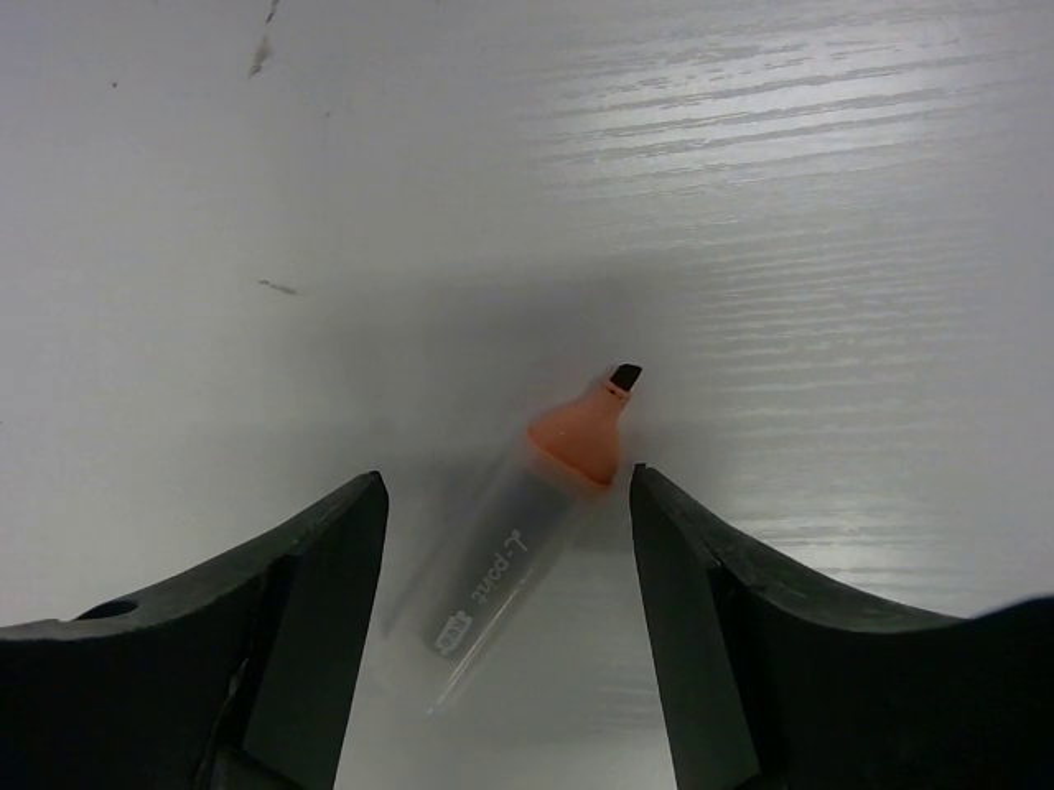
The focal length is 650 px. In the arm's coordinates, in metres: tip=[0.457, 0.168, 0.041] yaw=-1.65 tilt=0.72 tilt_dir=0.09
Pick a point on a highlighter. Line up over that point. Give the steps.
Highlighter: pixel (527, 543)
Where the gripper would land: (509, 480)
Offset right in the picture ≈ 0.005 m
Offset up in the picture ≈ -0.014 m
Picture right, in the arm's axes = (cos(yaw), sin(yaw)) = (cos(-1.65), sin(-1.65)) = (-0.079, -0.997)
Picture up, in the arm's axes = (-sin(yaw), cos(yaw)) = (0.997, -0.079)
Move = offset right · picture right + offset up · picture up = 0.005 · (-0.079, -0.997) + (-0.014) · (0.997, -0.079) = (-0.014, -0.004) m
Goal = tip + move = (0.457, 0.168) + (-0.014, -0.004) = (0.443, 0.164) m
Distance to move = √((-0.014)² + (-0.004)²) = 0.015 m
Lined up to begin with (within 0.02 m)? 0.015 < 0.02, so yes
